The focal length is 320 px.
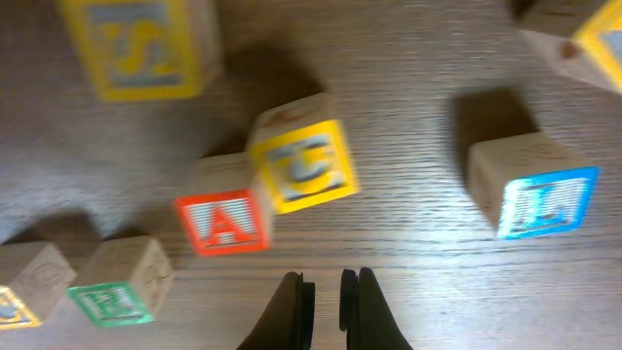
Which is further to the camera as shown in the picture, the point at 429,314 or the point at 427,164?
the point at 429,314

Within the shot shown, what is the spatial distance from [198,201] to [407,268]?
0.122 meters

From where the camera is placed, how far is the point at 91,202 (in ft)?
0.500

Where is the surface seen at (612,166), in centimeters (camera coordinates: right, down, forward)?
(14.0, -0.3, 14.4)

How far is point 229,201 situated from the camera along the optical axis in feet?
0.375

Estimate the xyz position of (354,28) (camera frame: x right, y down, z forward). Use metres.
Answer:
(0.017, -0.052, 0.113)

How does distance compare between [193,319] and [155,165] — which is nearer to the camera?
[155,165]

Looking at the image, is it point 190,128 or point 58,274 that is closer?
point 190,128

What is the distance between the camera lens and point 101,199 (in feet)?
0.496

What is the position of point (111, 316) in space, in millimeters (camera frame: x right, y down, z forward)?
(-95, 68, 150)

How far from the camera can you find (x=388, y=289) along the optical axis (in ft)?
0.611

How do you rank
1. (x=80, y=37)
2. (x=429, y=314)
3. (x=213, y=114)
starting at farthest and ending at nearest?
(x=429, y=314) > (x=213, y=114) > (x=80, y=37)

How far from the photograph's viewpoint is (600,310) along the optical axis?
198 millimetres

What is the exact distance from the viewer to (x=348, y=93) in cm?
12.5

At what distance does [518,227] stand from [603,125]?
0.062 meters

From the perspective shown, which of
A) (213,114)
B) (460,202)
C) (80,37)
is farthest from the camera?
(460,202)

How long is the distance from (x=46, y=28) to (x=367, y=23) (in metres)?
0.116

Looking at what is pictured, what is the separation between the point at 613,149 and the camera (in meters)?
0.139

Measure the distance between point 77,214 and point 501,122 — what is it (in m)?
0.203

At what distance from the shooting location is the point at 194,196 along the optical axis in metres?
0.115

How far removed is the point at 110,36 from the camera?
0.281ft

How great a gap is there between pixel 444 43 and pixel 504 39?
0.022 meters
